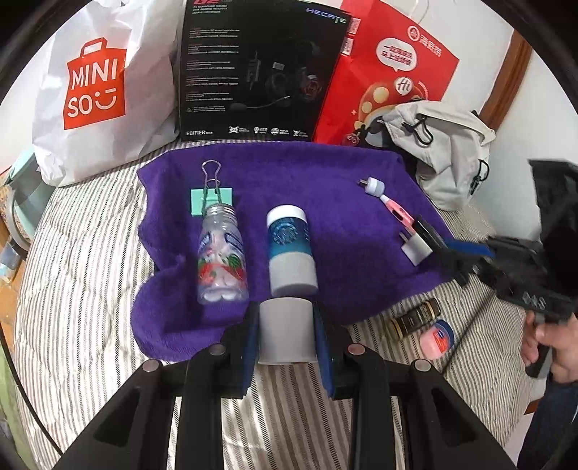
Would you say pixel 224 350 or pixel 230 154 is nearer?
pixel 224 350

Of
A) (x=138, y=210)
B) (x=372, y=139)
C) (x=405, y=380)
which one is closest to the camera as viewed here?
(x=405, y=380)

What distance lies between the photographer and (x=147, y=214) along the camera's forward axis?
16.4cm

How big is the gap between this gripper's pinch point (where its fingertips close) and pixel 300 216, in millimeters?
87

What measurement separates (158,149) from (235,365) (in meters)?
0.320

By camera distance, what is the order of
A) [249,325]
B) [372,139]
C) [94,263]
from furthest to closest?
[372,139] → [94,263] → [249,325]

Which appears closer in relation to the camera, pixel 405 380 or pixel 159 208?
pixel 405 380

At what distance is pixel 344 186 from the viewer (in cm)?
27.9

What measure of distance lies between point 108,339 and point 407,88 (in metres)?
0.482

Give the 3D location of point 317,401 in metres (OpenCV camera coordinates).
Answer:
(0.025, 0.116, 0.140)

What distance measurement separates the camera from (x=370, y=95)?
25.2 centimetres

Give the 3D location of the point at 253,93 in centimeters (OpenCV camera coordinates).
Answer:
(-4.3, -21.4, 24.4)

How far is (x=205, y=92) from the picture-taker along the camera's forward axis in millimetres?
224

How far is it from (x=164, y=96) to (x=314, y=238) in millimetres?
260

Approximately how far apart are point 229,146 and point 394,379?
10.21 inches

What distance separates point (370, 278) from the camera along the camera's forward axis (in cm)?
20.8

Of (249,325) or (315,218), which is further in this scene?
(315,218)

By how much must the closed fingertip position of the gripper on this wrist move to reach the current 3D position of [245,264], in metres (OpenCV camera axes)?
(-0.034, -0.023, 0.059)

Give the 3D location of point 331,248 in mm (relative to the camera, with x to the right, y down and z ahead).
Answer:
(46, -1, 218)

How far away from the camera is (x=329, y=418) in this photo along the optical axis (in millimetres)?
133

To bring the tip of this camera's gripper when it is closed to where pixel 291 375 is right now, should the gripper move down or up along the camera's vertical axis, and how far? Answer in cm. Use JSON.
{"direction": "down", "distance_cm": 6.1}

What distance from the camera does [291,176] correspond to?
267mm

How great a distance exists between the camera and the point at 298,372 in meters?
0.152

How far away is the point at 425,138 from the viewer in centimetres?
24.2

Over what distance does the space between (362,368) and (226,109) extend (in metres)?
0.323

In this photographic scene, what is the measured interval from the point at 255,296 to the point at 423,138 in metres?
0.306

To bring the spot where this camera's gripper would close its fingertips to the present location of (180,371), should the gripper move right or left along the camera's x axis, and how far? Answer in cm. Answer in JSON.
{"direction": "left", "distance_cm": 4.0}
